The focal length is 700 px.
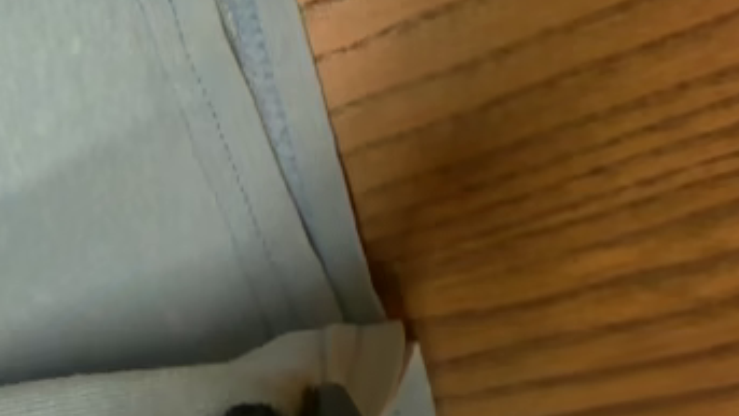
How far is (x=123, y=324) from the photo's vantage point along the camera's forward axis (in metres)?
0.151

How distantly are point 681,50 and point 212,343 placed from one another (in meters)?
0.115

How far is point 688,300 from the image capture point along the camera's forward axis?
15.3 cm

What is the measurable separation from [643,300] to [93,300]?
0.384 feet

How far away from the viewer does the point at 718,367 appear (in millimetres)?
155

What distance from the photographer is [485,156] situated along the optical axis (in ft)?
0.487

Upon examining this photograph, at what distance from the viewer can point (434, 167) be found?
0.148 meters

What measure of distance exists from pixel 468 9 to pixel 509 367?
0.075m

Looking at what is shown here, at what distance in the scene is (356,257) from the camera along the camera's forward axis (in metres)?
0.150

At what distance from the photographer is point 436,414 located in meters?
0.155

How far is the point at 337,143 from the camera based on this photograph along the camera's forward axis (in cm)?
14.8

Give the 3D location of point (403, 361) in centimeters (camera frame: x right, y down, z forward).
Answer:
(0.7, 3.2, 15.0)

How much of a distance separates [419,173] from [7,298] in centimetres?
9.5

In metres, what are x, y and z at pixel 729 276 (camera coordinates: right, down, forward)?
(0.073, 0.014, 0.153)

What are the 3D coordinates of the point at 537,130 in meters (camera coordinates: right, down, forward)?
(0.034, -0.016, 0.148)

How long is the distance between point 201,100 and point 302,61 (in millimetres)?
23

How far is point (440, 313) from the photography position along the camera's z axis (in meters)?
0.152

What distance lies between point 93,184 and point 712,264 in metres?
0.131
